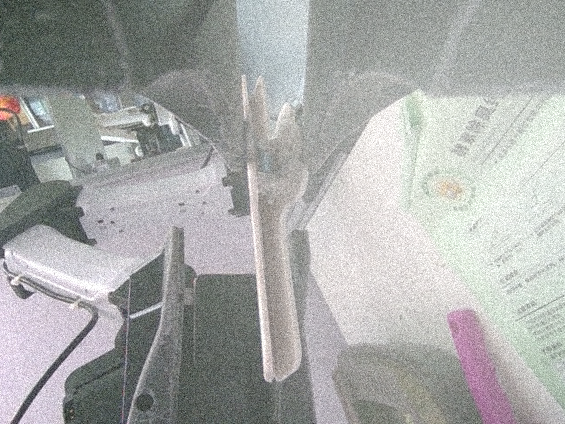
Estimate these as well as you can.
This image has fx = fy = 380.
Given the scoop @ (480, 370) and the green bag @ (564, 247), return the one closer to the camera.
the green bag

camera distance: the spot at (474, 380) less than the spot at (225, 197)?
yes

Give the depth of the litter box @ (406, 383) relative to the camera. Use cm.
41.0 centimetres

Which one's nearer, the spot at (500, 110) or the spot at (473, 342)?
the spot at (500, 110)

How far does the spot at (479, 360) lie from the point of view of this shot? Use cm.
37.1 centimetres

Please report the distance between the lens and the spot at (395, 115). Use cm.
40.2 centimetres

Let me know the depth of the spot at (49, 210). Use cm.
44.0 centimetres

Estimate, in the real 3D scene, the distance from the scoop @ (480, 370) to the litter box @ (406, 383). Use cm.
7.8 centimetres

